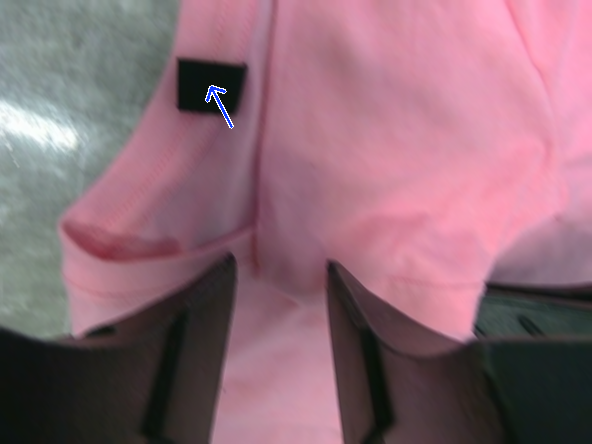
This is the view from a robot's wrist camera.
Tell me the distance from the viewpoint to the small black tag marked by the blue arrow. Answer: roughly 11.4 centimetres
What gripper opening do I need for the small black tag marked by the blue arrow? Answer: roughly 2.0 centimetres
